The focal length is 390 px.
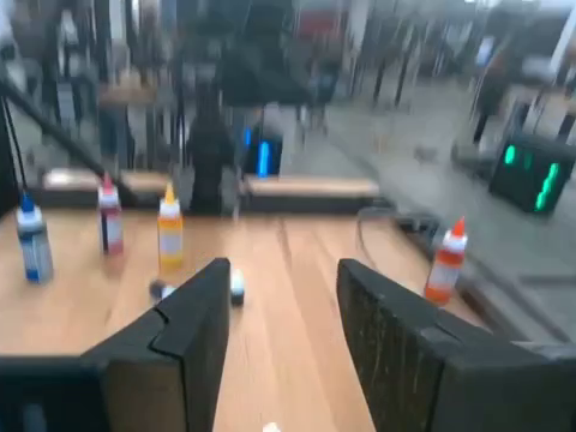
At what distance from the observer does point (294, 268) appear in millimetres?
582

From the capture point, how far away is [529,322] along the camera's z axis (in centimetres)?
53.3

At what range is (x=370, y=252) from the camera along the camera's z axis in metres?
0.650

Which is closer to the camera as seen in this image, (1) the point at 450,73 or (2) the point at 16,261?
(2) the point at 16,261

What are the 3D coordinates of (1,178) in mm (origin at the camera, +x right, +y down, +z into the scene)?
(-482, -64, 605)

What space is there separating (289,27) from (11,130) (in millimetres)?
492

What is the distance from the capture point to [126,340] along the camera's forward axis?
0.058 meters

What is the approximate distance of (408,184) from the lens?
3206mm

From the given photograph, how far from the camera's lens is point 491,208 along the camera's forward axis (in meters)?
3.132

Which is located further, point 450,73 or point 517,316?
point 450,73

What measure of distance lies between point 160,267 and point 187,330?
50.7 centimetres

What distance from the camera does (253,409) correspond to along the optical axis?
1.174ft

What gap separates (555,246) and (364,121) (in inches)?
79.81

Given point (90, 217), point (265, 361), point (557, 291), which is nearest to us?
point (265, 361)

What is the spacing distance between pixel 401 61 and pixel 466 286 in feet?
12.473

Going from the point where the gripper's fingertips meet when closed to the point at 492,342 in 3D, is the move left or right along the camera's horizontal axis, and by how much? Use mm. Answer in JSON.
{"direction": "right", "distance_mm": 33}

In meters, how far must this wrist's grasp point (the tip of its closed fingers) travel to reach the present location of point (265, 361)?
0.334

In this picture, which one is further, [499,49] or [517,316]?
[499,49]

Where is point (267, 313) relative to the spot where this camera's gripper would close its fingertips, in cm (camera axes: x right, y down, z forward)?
(-2.7, 10.3, 37.3)

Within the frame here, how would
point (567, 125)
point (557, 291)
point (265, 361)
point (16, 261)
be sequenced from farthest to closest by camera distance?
point (567, 125), point (557, 291), point (16, 261), point (265, 361)

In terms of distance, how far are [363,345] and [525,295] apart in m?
2.354

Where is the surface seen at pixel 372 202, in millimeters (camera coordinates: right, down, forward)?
(164, -27, 784)

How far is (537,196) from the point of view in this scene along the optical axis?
3.004 metres

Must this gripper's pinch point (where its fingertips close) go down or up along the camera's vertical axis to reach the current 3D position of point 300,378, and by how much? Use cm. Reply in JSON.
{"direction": "down", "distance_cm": 14.8}

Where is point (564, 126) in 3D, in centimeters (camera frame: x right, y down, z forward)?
(221.3, -72.0, 331.5)

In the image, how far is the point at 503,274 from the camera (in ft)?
7.402

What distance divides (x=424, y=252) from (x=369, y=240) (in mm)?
91
